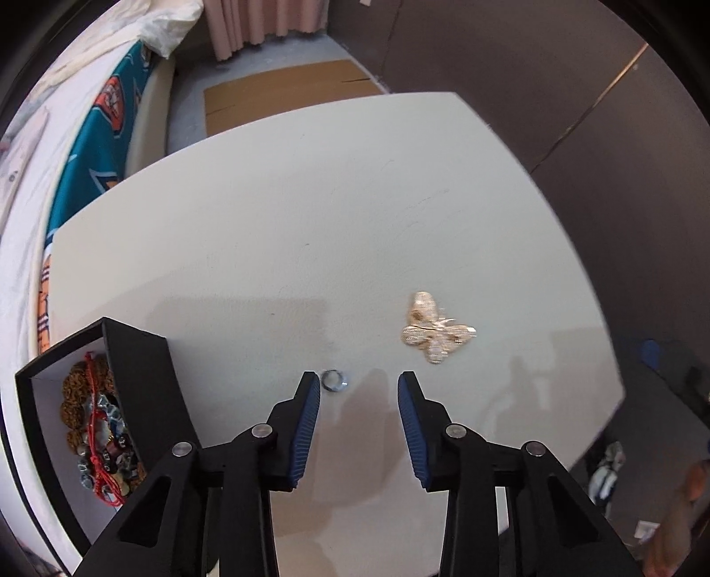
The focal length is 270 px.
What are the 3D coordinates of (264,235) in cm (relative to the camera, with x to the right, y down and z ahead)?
(-5.6, -4.4, 15.6)

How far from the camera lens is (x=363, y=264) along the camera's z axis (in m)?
0.160

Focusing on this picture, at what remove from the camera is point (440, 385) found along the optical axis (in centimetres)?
14.8

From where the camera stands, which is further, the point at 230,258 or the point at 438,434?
the point at 230,258

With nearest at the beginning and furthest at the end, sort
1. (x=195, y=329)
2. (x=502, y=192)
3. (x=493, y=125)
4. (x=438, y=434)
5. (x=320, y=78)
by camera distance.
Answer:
(x=438, y=434)
(x=195, y=329)
(x=502, y=192)
(x=493, y=125)
(x=320, y=78)

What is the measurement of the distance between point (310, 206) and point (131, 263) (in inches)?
5.21

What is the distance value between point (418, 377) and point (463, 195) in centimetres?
13.7

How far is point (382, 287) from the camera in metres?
0.158

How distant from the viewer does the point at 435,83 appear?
2.034 ft

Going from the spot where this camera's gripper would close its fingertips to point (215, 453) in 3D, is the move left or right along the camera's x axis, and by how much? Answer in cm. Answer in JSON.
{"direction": "left", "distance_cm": 4.4}

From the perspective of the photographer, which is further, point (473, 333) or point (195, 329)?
point (473, 333)

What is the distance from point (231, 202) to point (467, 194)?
0.170 metres

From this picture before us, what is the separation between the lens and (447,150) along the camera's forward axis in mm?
193

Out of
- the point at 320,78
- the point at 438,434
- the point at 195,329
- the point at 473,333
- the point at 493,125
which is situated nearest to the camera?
the point at 438,434

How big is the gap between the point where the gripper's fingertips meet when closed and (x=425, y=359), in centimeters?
4.5

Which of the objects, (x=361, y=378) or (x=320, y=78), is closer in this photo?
(x=361, y=378)

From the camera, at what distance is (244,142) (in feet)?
0.563

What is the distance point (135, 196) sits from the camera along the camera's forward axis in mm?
149

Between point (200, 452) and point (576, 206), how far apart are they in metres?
0.689

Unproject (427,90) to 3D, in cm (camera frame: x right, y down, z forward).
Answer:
(23.3, -71.3, 66.4)

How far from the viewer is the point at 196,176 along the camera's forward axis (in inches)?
6.29

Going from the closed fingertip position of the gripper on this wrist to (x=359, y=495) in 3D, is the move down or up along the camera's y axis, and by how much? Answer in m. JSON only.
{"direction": "down", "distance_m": 0.070}

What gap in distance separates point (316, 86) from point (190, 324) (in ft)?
3.631

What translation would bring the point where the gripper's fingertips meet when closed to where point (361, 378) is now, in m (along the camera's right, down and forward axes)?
(0.003, 0.003, 0.014)

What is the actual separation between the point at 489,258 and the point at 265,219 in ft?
0.497

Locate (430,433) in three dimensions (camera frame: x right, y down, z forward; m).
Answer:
(0.023, 0.040, 0.078)

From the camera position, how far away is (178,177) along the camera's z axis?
15.8cm
